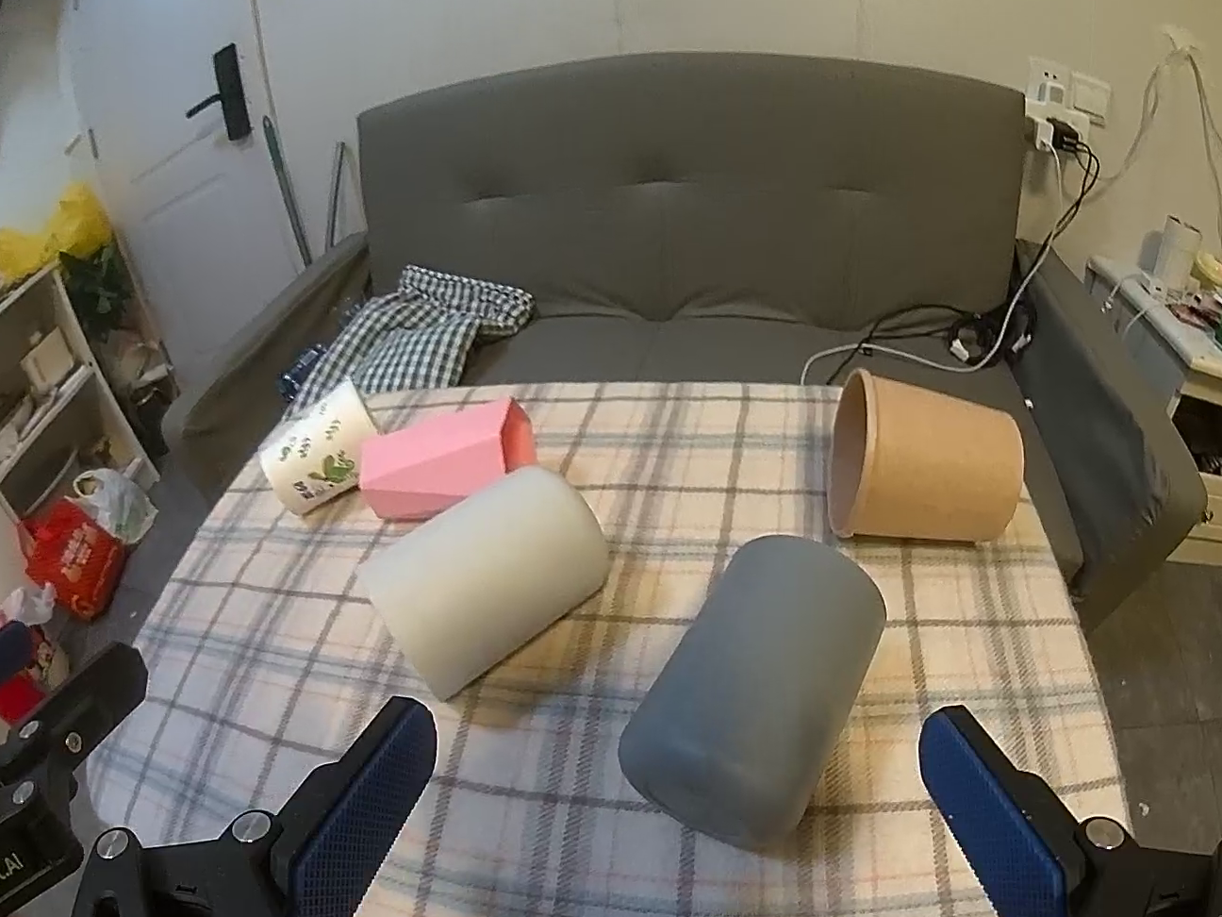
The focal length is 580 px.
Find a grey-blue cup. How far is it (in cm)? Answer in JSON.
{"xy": [730, 739], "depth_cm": 17.1}
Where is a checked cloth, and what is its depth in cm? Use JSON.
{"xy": [536, 892], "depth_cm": 18.9}
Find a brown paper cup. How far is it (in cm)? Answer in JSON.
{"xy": [924, 462], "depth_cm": 25.1}
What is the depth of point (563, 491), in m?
0.25
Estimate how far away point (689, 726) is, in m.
0.18
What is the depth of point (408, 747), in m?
0.09
